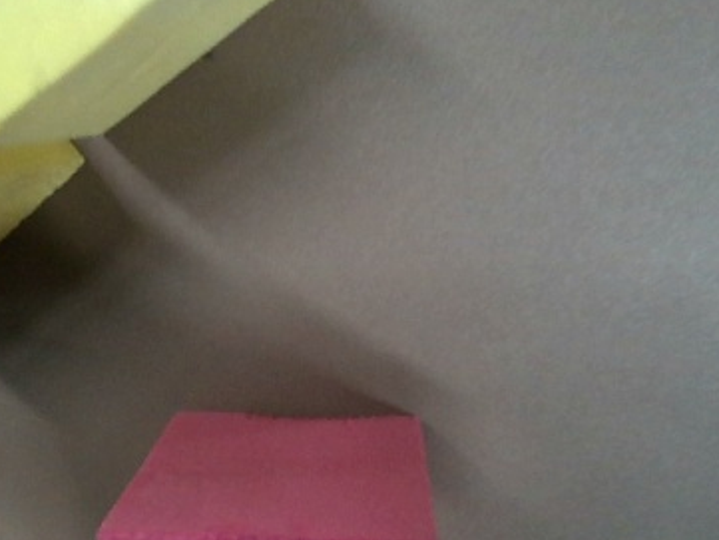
- How far are the surface at column 473, row 150 and the surface at column 562, row 192 from each other (inches)?
= 0.9
- What's the as-the-crow-flies distance from the surface at column 255, row 333 to the surface at column 104, row 108 (inches)?
= 2.5
- What's the distance to the surface at column 602, row 176 from the camera position (inches)?
= 6.9
- Out of the surface at column 351, row 313 and the surface at column 104, row 108, which is closer in?
= surface at column 104, row 108
- What's the distance from my viewpoint to the surface at column 654, row 48 (inches)?
= 6.7
- Compute the depth of the surface at column 473, row 150 in camera coordinates. In inches, please.
= 6.9
